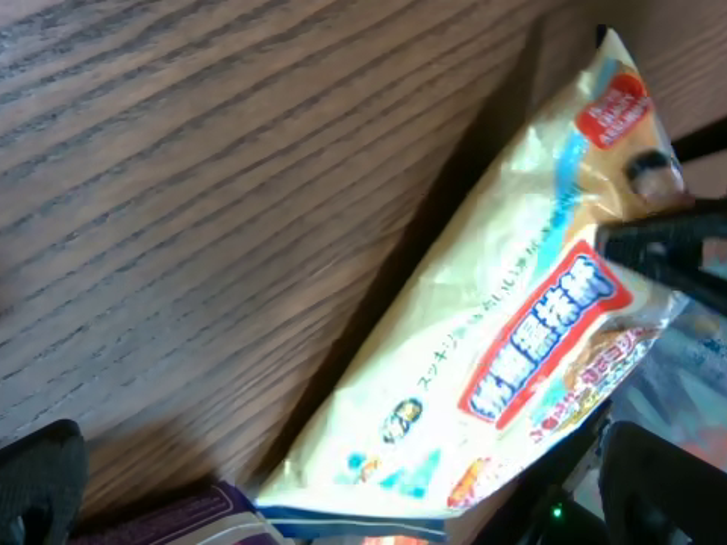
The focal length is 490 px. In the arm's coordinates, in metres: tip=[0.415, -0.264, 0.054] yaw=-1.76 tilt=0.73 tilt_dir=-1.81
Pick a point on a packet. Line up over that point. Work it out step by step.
Packet: pixel (521, 323)
Where the gripper would land: (181, 315)
Gap right in the picture ≈ 0.122 m
Gap up in the picture ≈ -0.035 m
Picture right, in the arm's axes = (cos(yaw), sin(yaw)) = (cos(-1.76), sin(-1.76)) = (-0.188, -0.982)
Picture up, in the arm's axes = (-sin(yaw), cos(yaw)) = (0.982, -0.188)
Move = gap right × picture right + gap up × picture up = 0.122 × (-0.188, -0.982) + (-0.035) × (0.982, -0.188) = (-0.057, -0.113) m
Goal = tip + move = (0.415, -0.264) + (-0.057, -0.113) = (0.358, -0.377) m
Distance to move = √((-0.057)² + (-0.113)²) = 0.127 m
Lined up to begin with (within 0.02 m)? 0.127 ≥ 0.02, so no
